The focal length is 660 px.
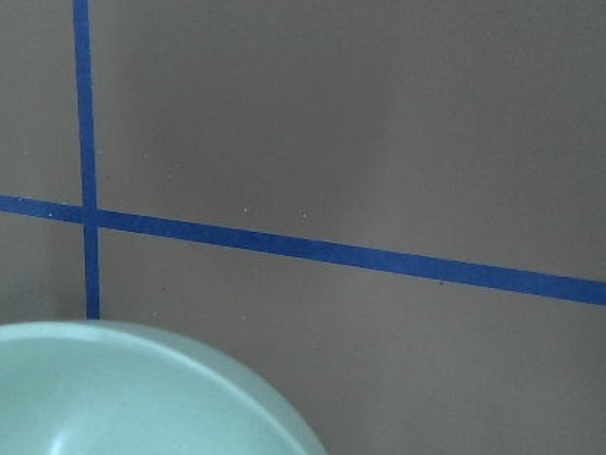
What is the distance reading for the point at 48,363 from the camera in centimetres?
17.9

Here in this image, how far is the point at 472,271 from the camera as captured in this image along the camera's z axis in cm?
29.1

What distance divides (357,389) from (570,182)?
139 millimetres

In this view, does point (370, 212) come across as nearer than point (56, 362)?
No

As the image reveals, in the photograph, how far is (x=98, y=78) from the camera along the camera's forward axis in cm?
35.7

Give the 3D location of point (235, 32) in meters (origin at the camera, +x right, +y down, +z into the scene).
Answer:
(-0.032, -0.093, 0.319)

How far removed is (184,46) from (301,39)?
0.207ft

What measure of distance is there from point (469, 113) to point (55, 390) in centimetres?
19.4

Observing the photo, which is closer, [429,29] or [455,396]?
[429,29]

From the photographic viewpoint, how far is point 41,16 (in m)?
0.365

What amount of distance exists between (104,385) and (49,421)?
1.9 cm

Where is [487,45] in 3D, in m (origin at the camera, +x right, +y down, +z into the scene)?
(0.075, -0.074, 0.273)

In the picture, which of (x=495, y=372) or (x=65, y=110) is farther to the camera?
(x=65, y=110)

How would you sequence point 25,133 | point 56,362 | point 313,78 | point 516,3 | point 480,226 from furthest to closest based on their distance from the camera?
point 25,133 → point 313,78 → point 480,226 → point 516,3 → point 56,362

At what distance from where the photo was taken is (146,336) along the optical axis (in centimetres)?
16.8

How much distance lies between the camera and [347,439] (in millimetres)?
332

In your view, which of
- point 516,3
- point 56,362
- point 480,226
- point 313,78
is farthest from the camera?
point 313,78

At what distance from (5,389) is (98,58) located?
0.727 feet

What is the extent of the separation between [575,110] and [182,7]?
0.621ft

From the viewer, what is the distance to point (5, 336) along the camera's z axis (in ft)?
0.545

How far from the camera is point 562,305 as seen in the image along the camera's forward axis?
10.97 inches

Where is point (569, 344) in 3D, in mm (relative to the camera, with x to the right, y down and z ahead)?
(113, 50, 280)

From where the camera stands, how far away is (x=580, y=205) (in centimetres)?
26.9
